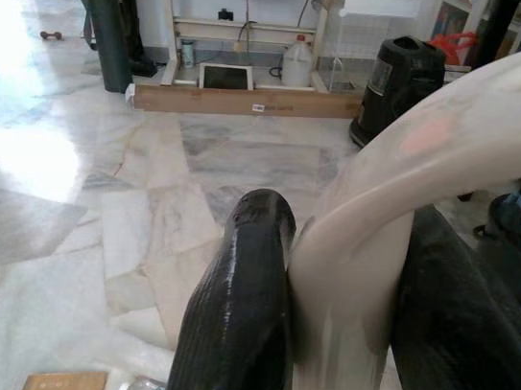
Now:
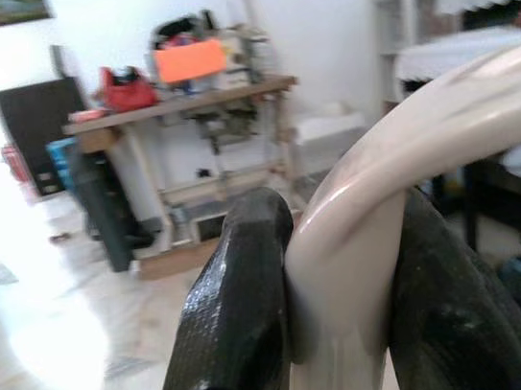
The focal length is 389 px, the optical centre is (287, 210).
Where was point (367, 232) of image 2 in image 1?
on the gripper
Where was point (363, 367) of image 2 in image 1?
on the gripper
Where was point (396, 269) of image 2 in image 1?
on the gripper
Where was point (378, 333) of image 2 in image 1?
on the gripper
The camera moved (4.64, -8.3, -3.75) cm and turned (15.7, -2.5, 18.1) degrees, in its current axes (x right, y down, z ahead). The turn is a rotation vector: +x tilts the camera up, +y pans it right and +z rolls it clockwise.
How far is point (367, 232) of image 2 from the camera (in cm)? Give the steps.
Same point in image 1: it moves with the camera, so can't triangulate
Estimated depth ≈ 6.2 cm
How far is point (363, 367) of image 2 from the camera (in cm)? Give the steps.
Same point in image 1: it moves with the camera, so can't triangulate
Estimated depth ≈ 7.7 cm
